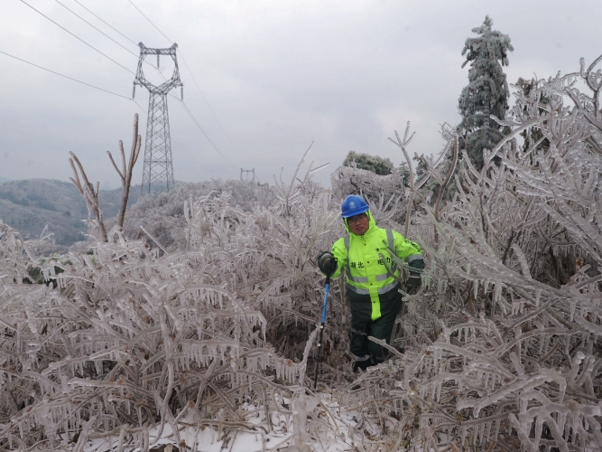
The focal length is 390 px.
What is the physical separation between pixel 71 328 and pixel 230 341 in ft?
3.81

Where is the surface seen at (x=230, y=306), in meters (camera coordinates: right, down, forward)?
(-0.46, 0.53, 2.58)

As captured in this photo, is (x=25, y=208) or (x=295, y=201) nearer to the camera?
(x=295, y=201)

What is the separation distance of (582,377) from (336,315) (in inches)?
108

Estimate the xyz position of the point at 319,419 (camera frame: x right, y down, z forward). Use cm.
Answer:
(10, 110, 224)

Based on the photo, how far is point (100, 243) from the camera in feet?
8.57

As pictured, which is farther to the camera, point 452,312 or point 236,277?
point 236,277

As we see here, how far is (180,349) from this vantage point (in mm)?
2269

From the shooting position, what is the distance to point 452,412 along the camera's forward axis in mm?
2083

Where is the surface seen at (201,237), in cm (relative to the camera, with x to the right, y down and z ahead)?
(-100, 11, 398)

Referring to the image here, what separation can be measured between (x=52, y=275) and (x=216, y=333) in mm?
1119

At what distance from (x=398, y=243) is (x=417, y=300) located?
57 centimetres

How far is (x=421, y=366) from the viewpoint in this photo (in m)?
2.38

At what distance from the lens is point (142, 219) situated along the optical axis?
1634 centimetres

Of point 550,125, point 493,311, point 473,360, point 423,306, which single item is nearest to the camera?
point 473,360

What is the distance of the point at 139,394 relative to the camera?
2090mm

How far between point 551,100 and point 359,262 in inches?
78.0

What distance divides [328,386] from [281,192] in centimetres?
212

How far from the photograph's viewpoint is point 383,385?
2.69 metres

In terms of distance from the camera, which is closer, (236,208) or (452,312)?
(452,312)

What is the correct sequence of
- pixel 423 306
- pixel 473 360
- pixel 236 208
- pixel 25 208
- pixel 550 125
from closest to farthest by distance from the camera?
pixel 473 360 < pixel 550 125 < pixel 423 306 < pixel 236 208 < pixel 25 208

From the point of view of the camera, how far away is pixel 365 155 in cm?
1919

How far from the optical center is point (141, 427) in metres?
1.90
